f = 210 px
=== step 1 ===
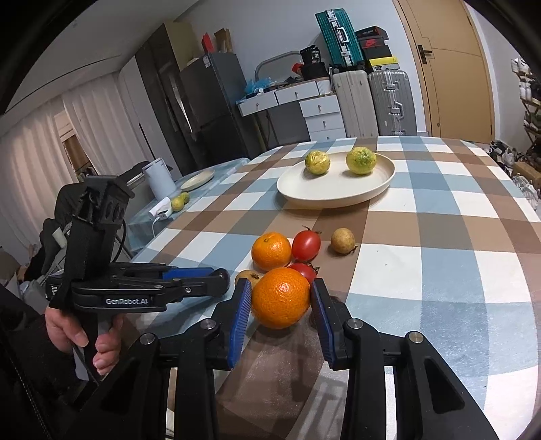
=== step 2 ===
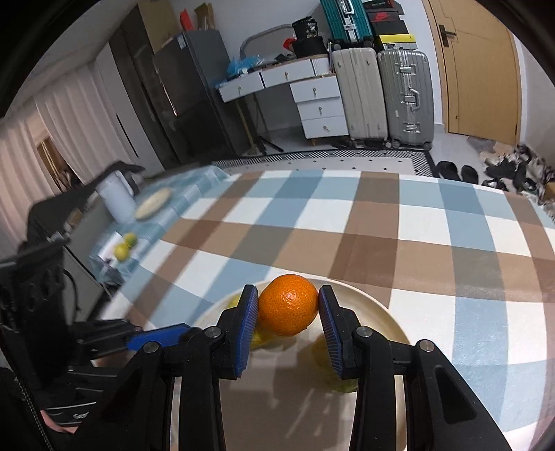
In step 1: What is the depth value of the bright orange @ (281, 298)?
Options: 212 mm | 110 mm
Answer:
110 mm
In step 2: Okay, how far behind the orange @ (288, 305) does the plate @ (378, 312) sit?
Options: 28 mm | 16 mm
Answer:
28 mm
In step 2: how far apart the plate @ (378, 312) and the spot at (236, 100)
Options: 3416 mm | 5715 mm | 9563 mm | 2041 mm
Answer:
2041 mm
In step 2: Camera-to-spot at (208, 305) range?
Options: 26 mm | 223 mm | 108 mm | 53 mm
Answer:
223 mm
